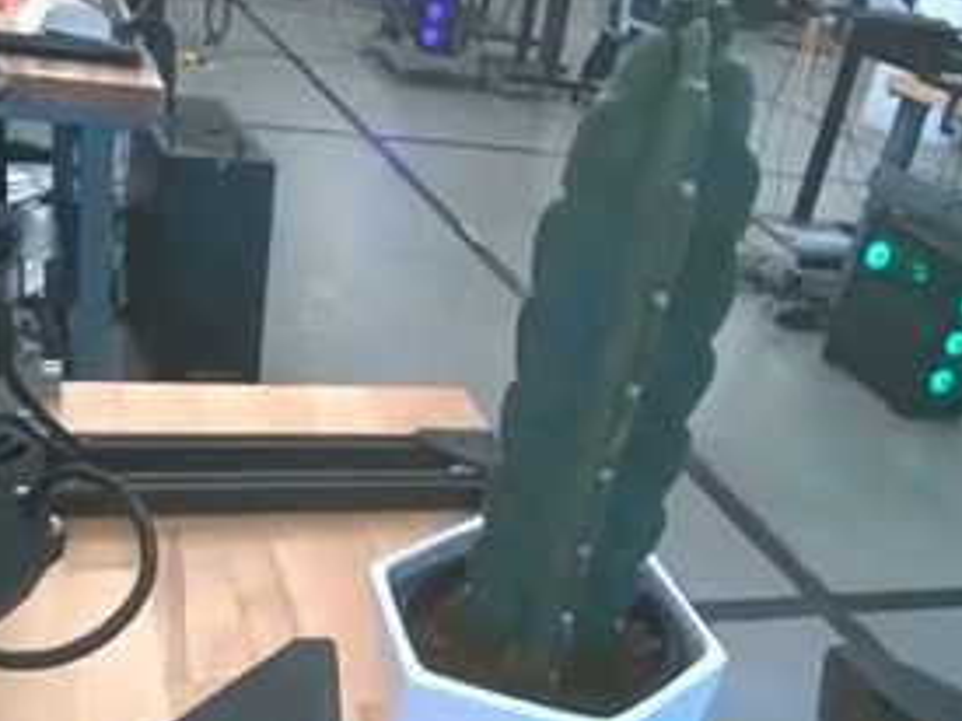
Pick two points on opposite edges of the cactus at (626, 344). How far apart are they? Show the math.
Physical size ≈ 6.5 cm
Endpoints: (520, 321), (712, 363)
Size in the image = √((712 − 520)² + (363 − 321)²) = 197 px
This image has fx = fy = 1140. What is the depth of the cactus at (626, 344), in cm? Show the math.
Depth = focal length × physical size ÷ size in the image = 1140 × 6.5 ÷ 197 = 37.6 cm
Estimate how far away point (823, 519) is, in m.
2.76
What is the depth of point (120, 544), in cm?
67.6
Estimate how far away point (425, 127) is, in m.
5.41
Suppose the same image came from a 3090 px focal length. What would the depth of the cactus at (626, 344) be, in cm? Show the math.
Depth = focal length × physical size ÷ size in the image = 3090 × 6.5 ÷ 197 = 102.0 cm
